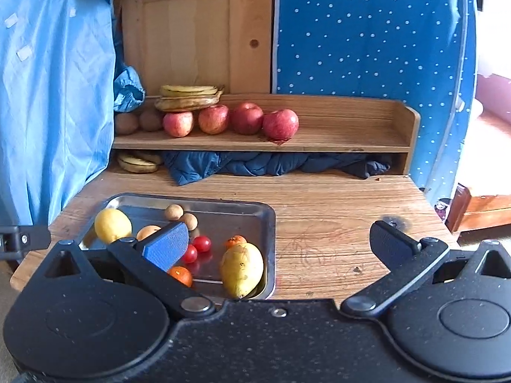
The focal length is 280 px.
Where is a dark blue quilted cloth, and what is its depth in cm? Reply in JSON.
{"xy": [268, 165], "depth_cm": 56.8}
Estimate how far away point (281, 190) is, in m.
0.524
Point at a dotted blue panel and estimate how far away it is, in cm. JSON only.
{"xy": [370, 8], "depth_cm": 51.0}
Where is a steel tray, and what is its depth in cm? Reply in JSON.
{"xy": [264, 216], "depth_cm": 44.4}
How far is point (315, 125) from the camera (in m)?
0.624
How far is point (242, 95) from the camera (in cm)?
60.5
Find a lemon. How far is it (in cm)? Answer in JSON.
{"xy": [112, 225], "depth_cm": 34.0}
